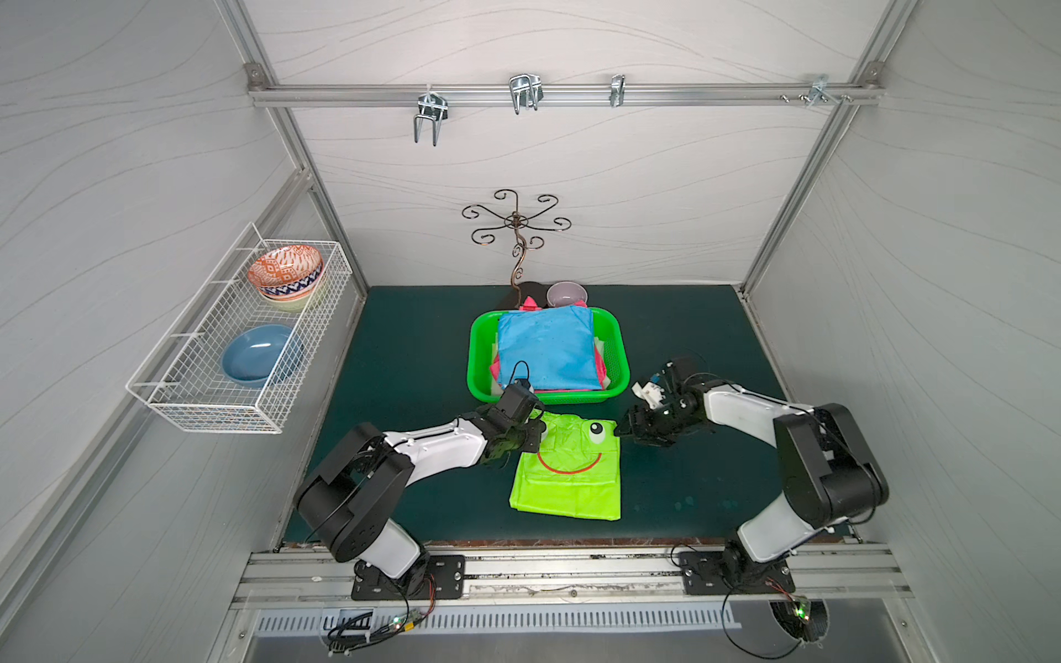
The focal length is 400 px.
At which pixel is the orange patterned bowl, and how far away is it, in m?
(285, 272), 0.750 m
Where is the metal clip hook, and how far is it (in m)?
(526, 90), 0.774 m
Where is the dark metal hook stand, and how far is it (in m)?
(517, 222), 0.933 m
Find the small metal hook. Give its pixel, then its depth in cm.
(617, 95), 79.3 cm
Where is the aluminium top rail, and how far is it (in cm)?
(258, 93), 77.7 cm
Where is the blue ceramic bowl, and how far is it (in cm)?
(249, 357), 66.8 cm
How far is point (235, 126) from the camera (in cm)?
76.1
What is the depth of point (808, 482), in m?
0.470
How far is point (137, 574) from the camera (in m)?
0.560
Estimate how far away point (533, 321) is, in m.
1.018
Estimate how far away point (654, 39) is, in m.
0.769
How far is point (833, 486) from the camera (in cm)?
46.6
